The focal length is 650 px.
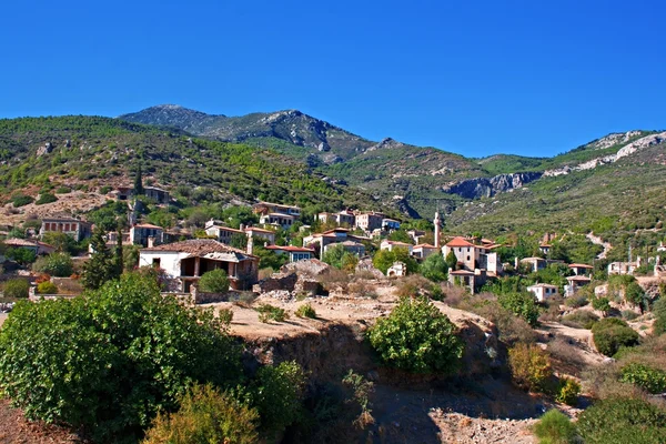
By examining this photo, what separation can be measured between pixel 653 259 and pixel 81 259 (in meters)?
50.9

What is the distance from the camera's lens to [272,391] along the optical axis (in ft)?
48.9

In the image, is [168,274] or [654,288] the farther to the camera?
[654,288]

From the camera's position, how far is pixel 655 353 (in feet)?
112

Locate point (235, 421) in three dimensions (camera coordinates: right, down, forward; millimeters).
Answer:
(-1920, 3938, 12844)

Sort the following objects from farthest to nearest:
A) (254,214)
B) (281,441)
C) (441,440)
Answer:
(254,214) → (441,440) → (281,441)

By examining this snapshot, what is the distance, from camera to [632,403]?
65.6ft

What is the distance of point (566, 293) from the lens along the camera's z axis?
196ft

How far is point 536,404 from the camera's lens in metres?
24.2

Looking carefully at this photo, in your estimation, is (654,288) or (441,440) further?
(654,288)

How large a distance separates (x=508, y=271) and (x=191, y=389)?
56430 millimetres

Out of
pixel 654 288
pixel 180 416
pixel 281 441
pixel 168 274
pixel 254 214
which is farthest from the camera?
pixel 254 214

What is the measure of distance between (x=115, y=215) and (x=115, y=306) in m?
55.5

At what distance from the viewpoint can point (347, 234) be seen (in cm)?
6556

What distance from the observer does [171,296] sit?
16.3 meters

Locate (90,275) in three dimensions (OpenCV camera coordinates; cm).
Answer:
(-1207, 268, 3234)

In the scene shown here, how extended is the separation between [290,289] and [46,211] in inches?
1820

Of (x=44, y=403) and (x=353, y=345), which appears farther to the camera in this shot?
(x=353, y=345)

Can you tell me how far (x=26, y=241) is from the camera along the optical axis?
50.8 metres

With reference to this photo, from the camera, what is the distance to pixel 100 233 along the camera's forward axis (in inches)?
1603

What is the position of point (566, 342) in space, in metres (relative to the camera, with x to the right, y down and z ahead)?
(12.71, 6.55, 35.34)

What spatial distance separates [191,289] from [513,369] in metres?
13.7

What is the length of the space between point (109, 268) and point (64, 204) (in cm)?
4246
